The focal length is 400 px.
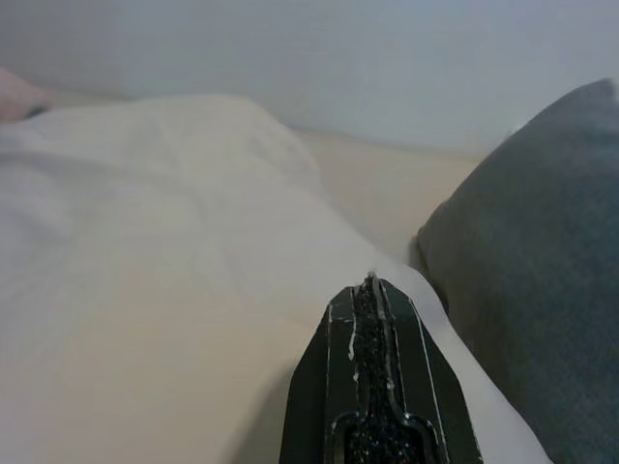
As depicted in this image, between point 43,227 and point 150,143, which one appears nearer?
point 43,227

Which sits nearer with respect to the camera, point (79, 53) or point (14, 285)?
point (14, 285)

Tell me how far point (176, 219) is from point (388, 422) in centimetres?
18.1

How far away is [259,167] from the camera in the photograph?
301mm

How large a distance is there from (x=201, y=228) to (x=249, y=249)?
0.031 meters

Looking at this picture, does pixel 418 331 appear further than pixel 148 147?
No

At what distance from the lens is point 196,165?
0.920 feet

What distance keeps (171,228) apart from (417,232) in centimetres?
40.3

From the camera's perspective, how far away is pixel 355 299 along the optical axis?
0.093 meters

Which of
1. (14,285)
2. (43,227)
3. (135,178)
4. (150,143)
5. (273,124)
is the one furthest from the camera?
(273,124)

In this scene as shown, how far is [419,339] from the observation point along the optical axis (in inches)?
3.03

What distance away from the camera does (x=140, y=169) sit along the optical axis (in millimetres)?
265

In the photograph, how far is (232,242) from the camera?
21.1cm

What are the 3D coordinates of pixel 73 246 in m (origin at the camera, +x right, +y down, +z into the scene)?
(-0.119, 0.006, 0.197)

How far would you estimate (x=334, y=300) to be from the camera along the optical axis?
92 millimetres

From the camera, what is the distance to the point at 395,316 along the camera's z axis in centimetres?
8.3

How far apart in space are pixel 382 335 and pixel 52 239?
19.4cm

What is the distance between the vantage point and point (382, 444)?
0.211ft

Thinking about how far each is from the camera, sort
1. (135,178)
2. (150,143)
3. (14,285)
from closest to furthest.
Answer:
(14,285) < (135,178) < (150,143)

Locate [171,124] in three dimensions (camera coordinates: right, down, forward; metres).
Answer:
(-0.124, -0.098, 0.349)

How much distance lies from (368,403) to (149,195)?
207mm

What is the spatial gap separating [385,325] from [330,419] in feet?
0.075

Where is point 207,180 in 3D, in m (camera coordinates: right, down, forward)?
(-0.069, -0.036, 0.264)
